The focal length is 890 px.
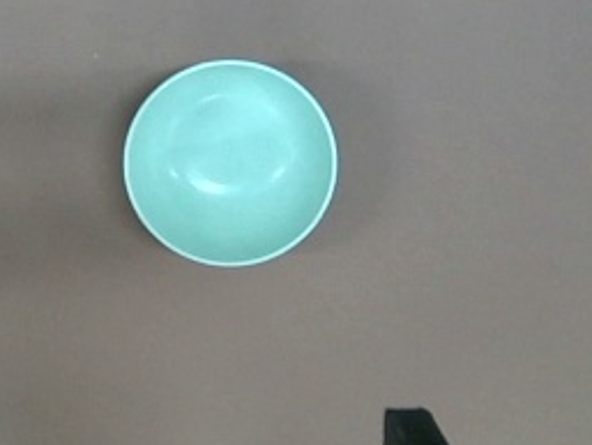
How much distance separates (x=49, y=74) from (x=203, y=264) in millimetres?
171

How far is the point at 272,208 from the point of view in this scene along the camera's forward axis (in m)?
0.609

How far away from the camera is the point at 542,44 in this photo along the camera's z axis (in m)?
0.607

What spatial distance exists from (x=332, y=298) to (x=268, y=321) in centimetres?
4.9

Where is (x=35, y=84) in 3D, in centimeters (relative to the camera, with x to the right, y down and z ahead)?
(-17.8, -9.4, 58.8)

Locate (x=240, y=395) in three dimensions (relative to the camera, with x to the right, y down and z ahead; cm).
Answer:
(-4.2, 12.4, 67.3)

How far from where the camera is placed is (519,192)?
639 mm

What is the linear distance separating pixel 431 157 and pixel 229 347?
0.198 metres

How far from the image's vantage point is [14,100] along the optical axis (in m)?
0.590

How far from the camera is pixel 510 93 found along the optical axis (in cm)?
61.6

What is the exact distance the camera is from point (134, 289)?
2.103ft

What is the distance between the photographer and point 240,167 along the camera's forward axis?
0.609 metres

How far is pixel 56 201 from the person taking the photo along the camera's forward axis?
2.019 ft

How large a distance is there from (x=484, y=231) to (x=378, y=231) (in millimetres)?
73

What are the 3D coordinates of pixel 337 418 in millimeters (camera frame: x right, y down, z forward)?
(28, 141, 684)

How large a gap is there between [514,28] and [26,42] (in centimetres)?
32.7

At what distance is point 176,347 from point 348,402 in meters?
0.132

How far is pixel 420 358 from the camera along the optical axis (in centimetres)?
67.3
